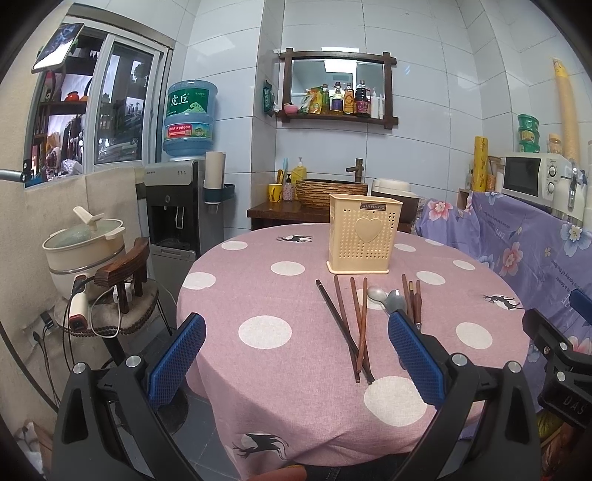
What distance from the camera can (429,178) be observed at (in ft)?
4.176

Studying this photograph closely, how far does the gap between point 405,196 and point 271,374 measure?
917 millimetres

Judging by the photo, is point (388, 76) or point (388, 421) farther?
point (388, 76)

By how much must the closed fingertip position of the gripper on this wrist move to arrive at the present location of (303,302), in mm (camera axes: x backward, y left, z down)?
(-227, -11, 52)

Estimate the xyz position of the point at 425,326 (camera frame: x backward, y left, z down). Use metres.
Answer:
(-0.290, -0.195, 0.119)

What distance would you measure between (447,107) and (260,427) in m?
1.793

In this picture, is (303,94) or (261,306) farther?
(303,94)

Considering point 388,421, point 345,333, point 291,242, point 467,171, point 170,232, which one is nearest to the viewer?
point 388,421

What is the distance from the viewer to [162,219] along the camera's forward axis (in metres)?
0.991

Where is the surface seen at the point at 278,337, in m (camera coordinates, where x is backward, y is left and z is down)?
(-0.278, 0.024, 0.116)

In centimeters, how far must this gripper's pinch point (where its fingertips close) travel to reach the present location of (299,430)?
13.2

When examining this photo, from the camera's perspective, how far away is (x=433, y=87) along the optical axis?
1.037 m

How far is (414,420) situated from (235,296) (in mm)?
317

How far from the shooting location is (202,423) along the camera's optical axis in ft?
2.117

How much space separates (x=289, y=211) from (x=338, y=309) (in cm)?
79.1

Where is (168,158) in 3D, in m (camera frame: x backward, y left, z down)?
(-0.995, 0.680, -0.476)

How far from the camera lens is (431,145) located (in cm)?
119.6

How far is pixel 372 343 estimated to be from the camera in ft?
0.869

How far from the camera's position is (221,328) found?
28.6 cm

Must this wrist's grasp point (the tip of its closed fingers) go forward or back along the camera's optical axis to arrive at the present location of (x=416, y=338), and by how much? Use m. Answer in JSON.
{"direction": "back", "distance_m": 0.051}

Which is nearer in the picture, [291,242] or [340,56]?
[291,242]

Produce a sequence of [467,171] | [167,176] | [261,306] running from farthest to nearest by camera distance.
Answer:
[467,171]
[167,176]
[261,306]

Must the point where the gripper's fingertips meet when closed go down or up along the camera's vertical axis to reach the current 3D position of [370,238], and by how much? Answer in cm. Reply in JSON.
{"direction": "up", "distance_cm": 5.5}

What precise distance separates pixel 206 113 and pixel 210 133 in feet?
0.354

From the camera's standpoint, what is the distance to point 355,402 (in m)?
0.182

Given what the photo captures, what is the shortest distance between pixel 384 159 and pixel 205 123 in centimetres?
107.2

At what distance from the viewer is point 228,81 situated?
0.938 meters
